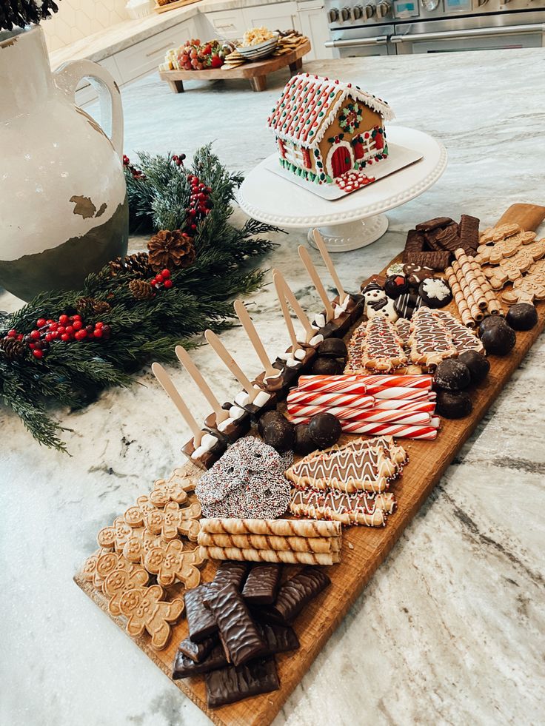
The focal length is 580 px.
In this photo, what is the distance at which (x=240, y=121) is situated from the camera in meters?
2.07

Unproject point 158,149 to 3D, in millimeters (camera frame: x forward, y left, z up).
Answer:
(2012, 397, 744)

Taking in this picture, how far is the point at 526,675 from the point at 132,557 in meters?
0.47

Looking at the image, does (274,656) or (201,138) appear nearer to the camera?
(274,656)

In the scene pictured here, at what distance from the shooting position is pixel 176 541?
0.75m

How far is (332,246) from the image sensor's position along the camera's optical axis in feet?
4.29

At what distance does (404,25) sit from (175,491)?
3201 mm

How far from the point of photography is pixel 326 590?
666 mm

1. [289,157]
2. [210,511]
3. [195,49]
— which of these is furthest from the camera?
[195,49]

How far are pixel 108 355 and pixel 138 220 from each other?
63 cm

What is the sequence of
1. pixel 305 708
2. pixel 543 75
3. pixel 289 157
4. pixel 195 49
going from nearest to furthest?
pixel 305 708 < pixel 289 157 < pixel 543 75 < pixel 195 49

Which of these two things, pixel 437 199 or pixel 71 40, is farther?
pixel 71 40

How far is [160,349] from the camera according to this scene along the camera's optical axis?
108 cm

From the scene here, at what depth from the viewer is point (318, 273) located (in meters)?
1.25

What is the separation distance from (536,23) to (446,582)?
305 cm

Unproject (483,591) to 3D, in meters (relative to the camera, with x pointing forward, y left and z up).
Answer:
(0.64, -0.23, -0.25)

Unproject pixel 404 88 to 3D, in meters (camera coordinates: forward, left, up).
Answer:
(2.01, -0.46, 0.96)

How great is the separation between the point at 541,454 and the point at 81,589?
64 centimetres

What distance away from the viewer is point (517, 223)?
3.85 ft

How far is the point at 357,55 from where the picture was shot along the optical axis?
11.2 feet

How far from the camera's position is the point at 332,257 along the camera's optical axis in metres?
1.30

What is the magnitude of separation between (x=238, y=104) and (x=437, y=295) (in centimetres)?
154
